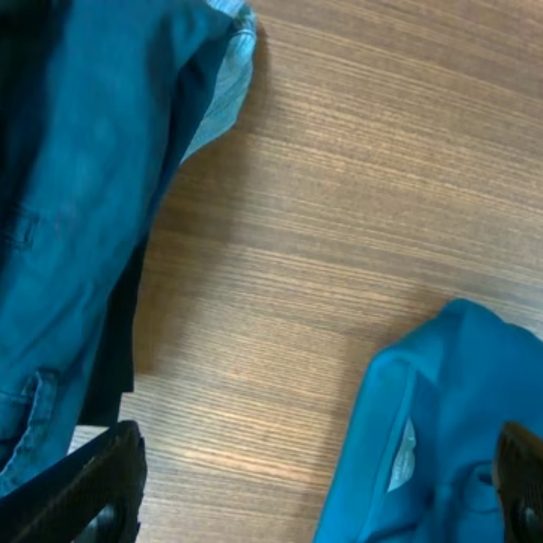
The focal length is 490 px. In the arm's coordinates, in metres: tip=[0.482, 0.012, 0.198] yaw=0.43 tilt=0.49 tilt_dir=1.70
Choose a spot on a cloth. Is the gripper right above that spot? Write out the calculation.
Cloth: pixel (468, 376)
Going straight down, the gripper lands at: (270, 329)
Gap right in the picture ≈ 0.122 m
Gap up in the picture ≈ -0.027 m
Picture right, in the arm's axes = (cos(yaw), sin(yaw)) = (cos(0.43), sin(0.43)) = (0.909, 0.417)
Picture up, in the arm's axes = (-sin(yaw), cos(yaw)) = (-0.417, 0.909)
Move = gap right × picture right + gap up × picture up = 0.122 × (0.909, 0.417) + (-0.027) × (-0.417, 0.909) = (0.122, 0.026) m
Goal = tip + move = (0.482, 0.012) + (0.122, 0.026) = (0.604, 0.038) m
Distance to move = √(0.122² + 0.026²) = 0.125 m
Lined up (within 0.02 m)? 0.125 ≥ 0.02, so no
